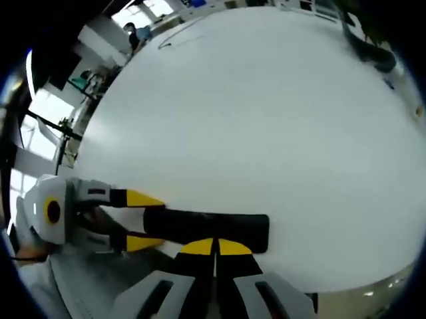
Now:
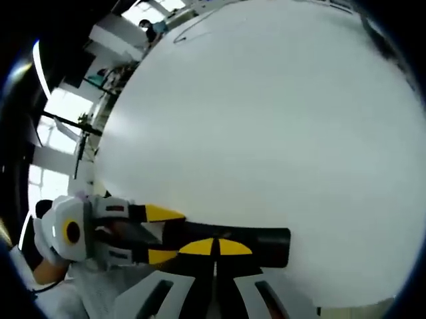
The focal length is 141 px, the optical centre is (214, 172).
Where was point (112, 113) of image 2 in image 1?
[93, 118]
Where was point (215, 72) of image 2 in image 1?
[196, 76]
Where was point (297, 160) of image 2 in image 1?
[269, 151]
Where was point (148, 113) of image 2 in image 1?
[129, 115]
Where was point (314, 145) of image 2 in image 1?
[285, 137]
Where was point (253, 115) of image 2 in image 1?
[228, 114]
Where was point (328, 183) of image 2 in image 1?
[301, 170]
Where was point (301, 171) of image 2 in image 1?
[273, 160]
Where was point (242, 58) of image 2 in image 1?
[222, 65]
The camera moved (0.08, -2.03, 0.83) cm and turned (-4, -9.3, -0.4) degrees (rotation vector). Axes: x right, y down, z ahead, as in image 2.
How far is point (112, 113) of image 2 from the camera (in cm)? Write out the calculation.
In image 1: (93, 118)
Lens distortion: too large to triangulate
Depth by eye ≈ 55.7 cm
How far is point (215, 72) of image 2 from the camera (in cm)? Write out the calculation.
In image 1: (196, 76)
Lens distortion: too large to triangulate
Depth by eye ≈ 20.9 cm
